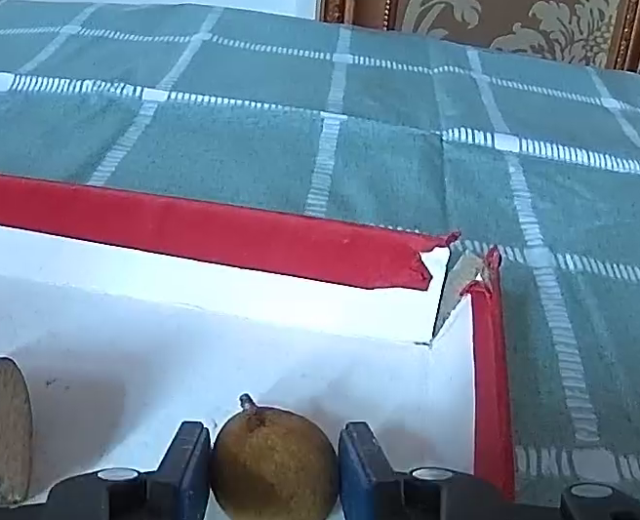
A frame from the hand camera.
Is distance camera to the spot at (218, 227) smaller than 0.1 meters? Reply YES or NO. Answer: NO.
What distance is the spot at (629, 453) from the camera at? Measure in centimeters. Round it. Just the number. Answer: 19
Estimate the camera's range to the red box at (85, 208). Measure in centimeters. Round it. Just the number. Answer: 21
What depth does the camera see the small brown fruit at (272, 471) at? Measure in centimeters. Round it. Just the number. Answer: 13
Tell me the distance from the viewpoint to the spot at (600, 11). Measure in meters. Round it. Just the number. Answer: 0.76
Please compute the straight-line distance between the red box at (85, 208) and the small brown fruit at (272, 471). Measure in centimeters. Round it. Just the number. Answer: 12
